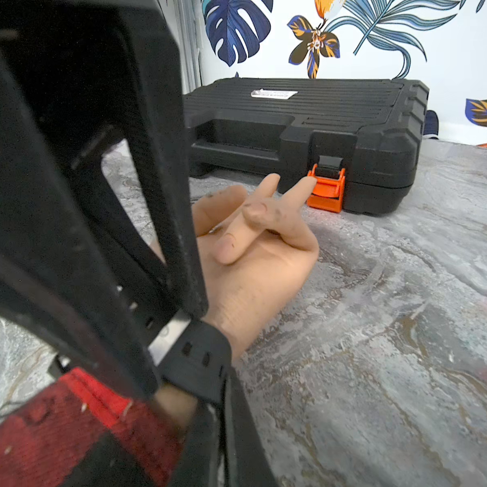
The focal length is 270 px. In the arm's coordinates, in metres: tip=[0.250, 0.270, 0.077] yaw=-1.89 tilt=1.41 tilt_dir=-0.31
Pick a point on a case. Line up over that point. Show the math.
Case: at (261, 126)
Where the gripper would land: (234, 471)
Gap right in the picture ≈ 0.041 m
Gap up in the picture ≈ 0.286 m
Picture right, in the arm's axes = (cos(yaw), sin(yaw)) = (cos(-1.89), sin(-1.89)) = (-0.314, -0.949)
Picture up, in the arm's axes = (-sin(yaw), cos(yaw)) = (0.949, -0.314)
Move = gap right × picture right + gap up × picture up = 0.041 × (-0.314, -0.949) + 0.286 × (0.949, -0.314) = (0.259, -0.129) m
New position = tip + move = (0.250, 0.270) + (0.259, -0.129) = (0.509, 0.141) m
Distance to move = √(0.259² + (-0.129)²) = 0.289 m
Lined up already (within 0.02 m)? 0.289 ≥ 0.02, so no
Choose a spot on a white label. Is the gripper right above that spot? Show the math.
White label: at (261, 93)
Where the gripper would land: (234, 471)
Gap right in the picture ≈ 0.054 m
Gap up in the picture ≈ 0.416 m
Picture right, in the arm's axes = (cos(yaw), sin(yaw)) = (cos(-1.89), sin(-1.89)) = (-0.314, -0.949)
Picture up, in the arm's axes = (-sin(yaw), cos(yaw)) = (0.949, -0.314)
Move = gap right × picture right + gap up × picture up = 0.054 × (-0.314, -0.949) + 0.416 × (0.949, -0.314) = (0.378, -0.182) m
New position = tip + move = (0.250, 0.270) + (0.378, -0.182) = (0.628, 0.088) m
Distance to move = √(0.378² + (-0.182)²) = 0.420 m
Lined up (within 0.02 m)? 0.420 ≥ 0.02, so no
